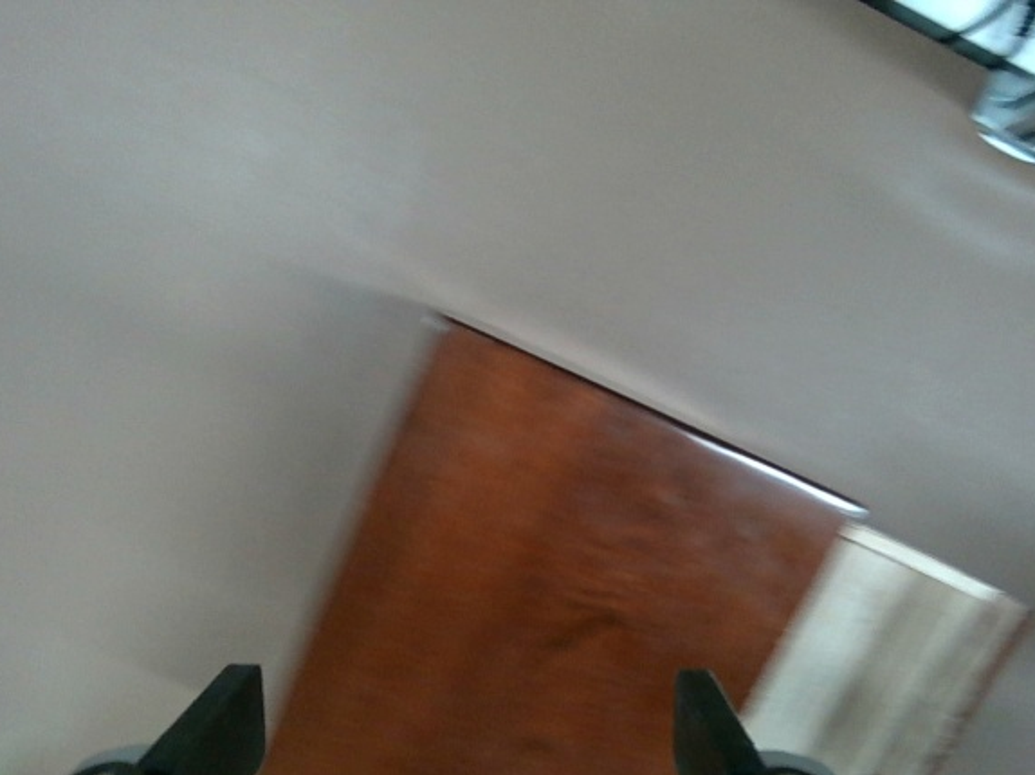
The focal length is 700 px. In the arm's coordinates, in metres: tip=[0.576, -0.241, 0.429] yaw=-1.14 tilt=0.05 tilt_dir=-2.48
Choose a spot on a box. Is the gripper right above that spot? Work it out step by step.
Box: pixel (561, 597)
Spot straight below the gripper: (489, 495)
Error right in the image: about 0.040 m
Error up in the image: about -0.060 m
Image right, in the arm's axes = (cos(yaw), sin(yaw)) = (cos(-1.14), sin(-1.14)) = (0.418, -0.909)
Image up, in the arm's axes = (-sin(yaw), cos(yaw)) = (0.909, 0.418)
Move = error right * image right + error up * image up = 0.040 * (0.418, -0.909) + (-0.060) * (0.909, 0.418) = (-0.038, -0.061) m
Target = tip + move = (0.576, -0.241) + (-0.038, -0.061) = (0.538, -0.302) m
Length of the move = sqrt((-0.038)^2 + (-0.061)^2) = 0.072 m
Lined up (within 0.02 m)? 0.072 >= 0.02, so no
